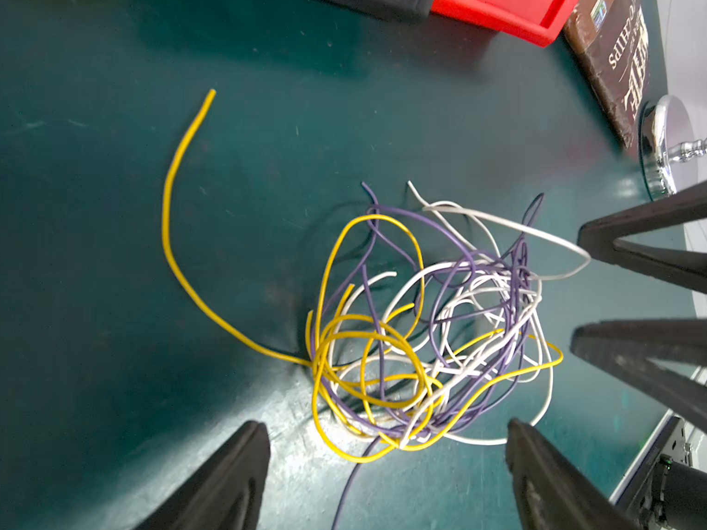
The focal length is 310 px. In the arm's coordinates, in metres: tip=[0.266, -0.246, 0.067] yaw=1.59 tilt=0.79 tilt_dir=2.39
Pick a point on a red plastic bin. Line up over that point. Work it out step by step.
Red plastic bin: pixel (532, 18)
Going straight down, the gripper lands at: (320, 393)
Offset right in the image ≈ 0.127 m
Offset up in the image ≈ 0.202 m
Image right, in the arm's axes = (cos(yaw), sin(yaw)) = (cos(1.59), sin(1.59)) = (-0.019, 1.000)
Image up, in the arm's axes = (-sin(yaw), cos(yaw)) = (-1.000, -0.019)
Move = offset right × image right + offset up × image up = 0.127 × (-0.019, 1.000) + 0.202 × (-1.000, -0.019) = (-0.204, 0.123) m
Goal = tip + move = (0.266, -0.246) + (-0.204, 0.123) = (0.062, -0.123) m
Length of the move = √((-0.204)² + 0.123²) = 0.238 m
Lined up already (within 0.02 m)? 0.238 ≥ 0.02, so no
